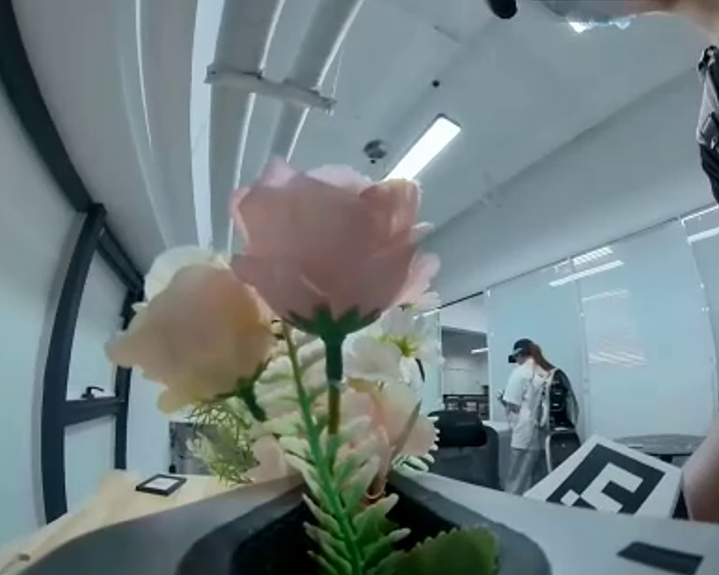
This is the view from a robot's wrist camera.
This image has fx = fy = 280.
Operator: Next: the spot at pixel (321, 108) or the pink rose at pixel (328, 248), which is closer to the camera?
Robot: the pink rose at pixel (328, 248)
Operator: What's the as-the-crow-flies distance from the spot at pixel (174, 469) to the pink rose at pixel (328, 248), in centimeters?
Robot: 288 cm
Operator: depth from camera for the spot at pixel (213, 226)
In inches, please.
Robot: 64 in
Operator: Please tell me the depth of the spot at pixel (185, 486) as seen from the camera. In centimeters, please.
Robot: 69 cm
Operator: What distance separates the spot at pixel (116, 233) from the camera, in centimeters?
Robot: 121 cm
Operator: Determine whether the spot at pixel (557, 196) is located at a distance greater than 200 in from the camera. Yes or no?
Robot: no
